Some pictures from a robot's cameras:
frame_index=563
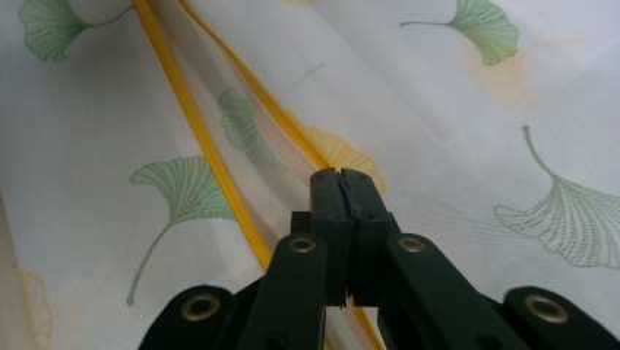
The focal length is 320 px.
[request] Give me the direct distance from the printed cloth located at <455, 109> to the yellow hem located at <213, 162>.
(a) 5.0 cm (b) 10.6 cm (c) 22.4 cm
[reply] (b)
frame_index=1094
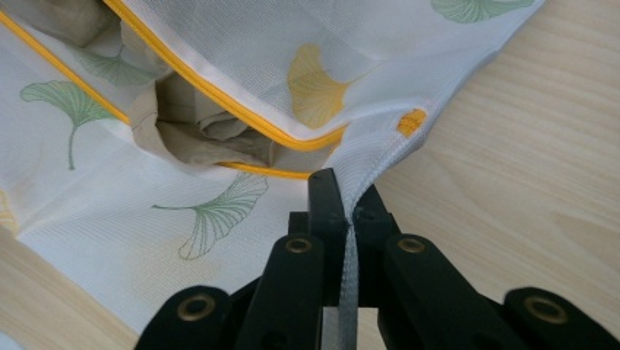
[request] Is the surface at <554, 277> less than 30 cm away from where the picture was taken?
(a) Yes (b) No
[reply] (a)
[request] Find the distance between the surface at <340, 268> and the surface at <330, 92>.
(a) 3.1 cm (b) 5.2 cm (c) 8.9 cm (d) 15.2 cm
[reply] (d)
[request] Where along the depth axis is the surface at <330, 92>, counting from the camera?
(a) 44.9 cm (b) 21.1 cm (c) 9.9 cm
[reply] (b)
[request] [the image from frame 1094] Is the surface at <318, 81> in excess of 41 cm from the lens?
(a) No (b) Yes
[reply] (a)
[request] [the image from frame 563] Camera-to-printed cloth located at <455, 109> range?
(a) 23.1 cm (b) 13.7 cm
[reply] (b)
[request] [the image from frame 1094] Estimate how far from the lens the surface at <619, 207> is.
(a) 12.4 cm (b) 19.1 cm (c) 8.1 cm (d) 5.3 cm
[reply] (b)
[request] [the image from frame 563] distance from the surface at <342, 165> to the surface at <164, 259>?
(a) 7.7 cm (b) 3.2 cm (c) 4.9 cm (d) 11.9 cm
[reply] (a)
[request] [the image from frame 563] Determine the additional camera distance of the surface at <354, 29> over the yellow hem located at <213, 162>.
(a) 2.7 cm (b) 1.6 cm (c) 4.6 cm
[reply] (a)
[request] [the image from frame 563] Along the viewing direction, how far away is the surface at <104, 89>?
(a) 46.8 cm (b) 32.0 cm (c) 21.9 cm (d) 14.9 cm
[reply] (d)
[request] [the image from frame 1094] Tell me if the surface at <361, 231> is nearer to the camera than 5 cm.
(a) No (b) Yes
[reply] (a)
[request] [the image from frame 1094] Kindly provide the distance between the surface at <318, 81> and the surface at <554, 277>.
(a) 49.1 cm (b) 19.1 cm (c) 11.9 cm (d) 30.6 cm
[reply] (b)
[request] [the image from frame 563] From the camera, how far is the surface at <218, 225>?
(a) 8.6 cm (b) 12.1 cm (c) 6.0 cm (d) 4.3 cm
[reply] (b)
